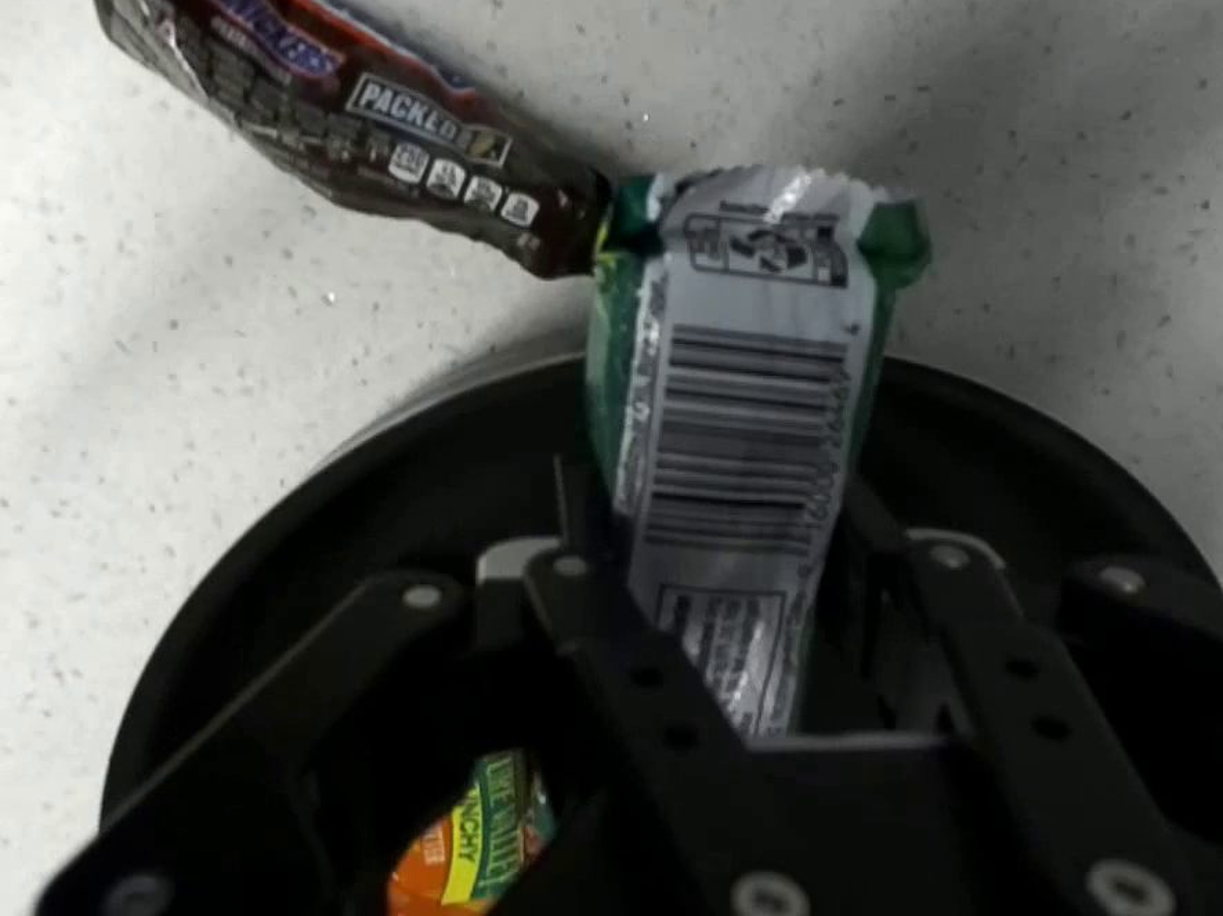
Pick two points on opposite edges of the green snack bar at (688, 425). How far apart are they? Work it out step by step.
Actual span ≈ 4.0 cm
Opposite edges: (587, 395), (848, 472)
Apparent span = √((848 - 587)² + (472 - 395)²) = 272 px
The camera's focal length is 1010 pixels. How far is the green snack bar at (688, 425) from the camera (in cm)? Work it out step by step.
Depth = focal length · actual span / apparent span = 1010 · 4.0 / 272 = 14.9 cm
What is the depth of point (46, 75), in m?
0.234
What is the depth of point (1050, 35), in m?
0.242
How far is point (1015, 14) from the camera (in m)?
0.239
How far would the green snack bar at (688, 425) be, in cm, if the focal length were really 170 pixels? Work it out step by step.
Depth = focal length · actual span / apparent span = 170 · 4.0 / 272 = 2.5 cm
